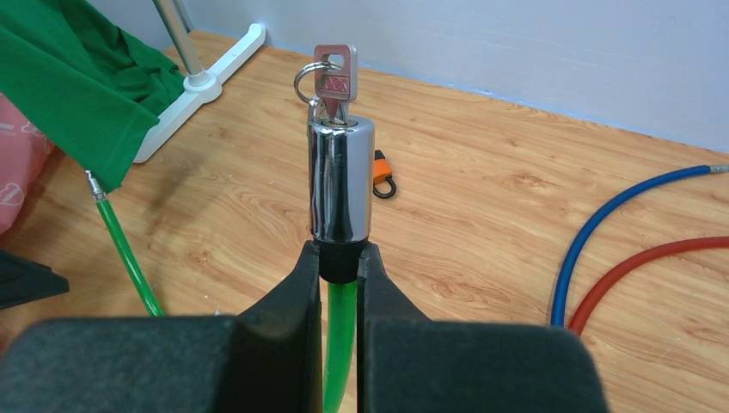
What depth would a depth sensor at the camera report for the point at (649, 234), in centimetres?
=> 42.6
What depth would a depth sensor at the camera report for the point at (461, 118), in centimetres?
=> 56.8
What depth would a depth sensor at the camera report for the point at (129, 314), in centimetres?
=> 41.1
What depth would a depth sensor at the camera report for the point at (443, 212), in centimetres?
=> 46.5
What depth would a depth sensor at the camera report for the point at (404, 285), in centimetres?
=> 41.0
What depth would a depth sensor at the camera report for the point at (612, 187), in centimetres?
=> 47.1
